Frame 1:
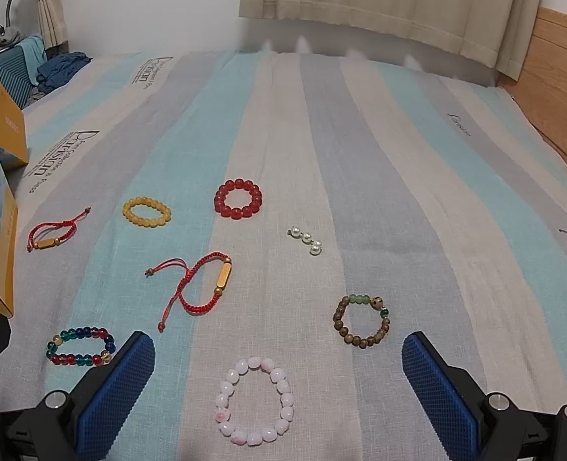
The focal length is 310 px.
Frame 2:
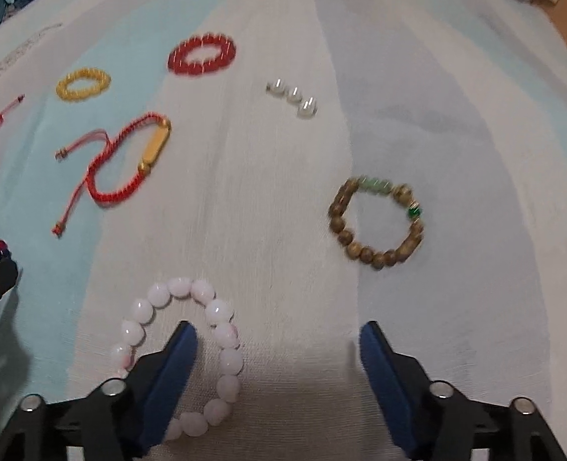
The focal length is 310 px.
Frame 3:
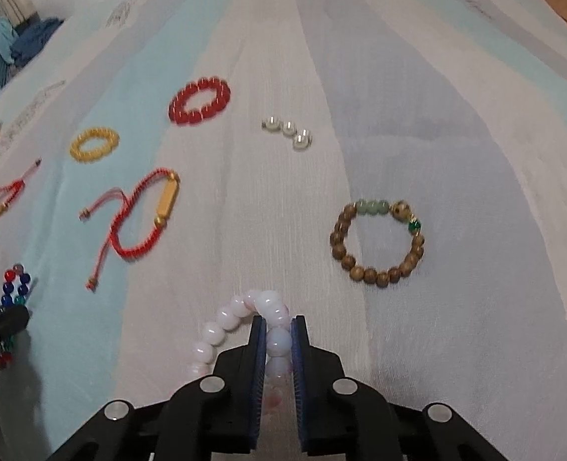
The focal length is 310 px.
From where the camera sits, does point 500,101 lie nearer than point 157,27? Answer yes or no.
Yes
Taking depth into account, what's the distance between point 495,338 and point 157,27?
About 31 in
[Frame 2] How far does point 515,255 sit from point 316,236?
About 6 in
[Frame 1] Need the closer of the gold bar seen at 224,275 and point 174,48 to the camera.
The gold bar seen at 224,275
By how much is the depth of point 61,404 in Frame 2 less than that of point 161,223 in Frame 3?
6 in
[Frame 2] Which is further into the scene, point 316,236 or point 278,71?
Point 278,71
